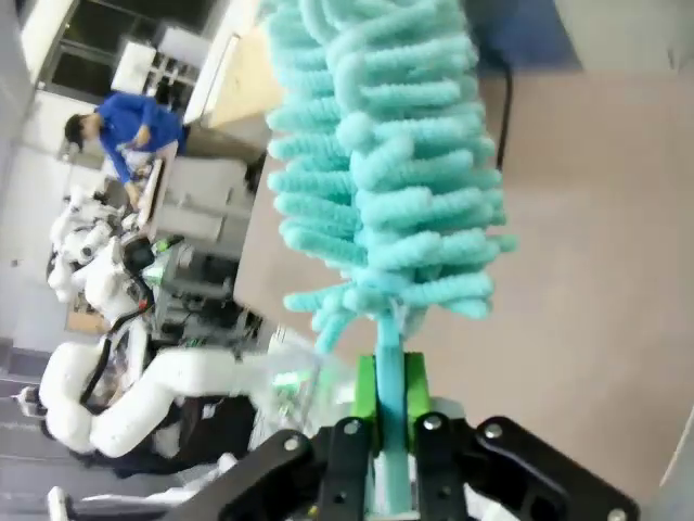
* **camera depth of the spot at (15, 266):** 4202 mm
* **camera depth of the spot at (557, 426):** 463 mm
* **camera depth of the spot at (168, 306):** 2240 mm
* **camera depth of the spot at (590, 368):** 445 mm
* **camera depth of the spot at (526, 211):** 550 mm
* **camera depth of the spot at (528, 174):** 550 mm
